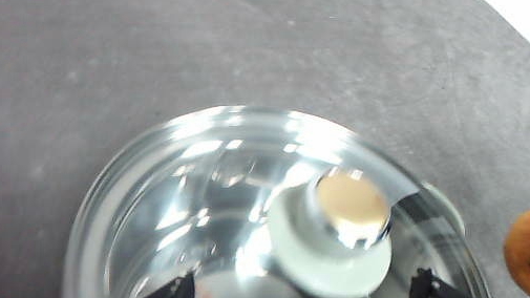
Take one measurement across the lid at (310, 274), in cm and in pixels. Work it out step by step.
True size ≈ 24.5 cm
Opposite edges: (66, 272), (480, 276)
Apparent size = √((480 − 66)² + (276 − 272)²) = 414 px
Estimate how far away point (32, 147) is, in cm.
41.2
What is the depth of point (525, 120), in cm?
77.1
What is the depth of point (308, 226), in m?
0.225
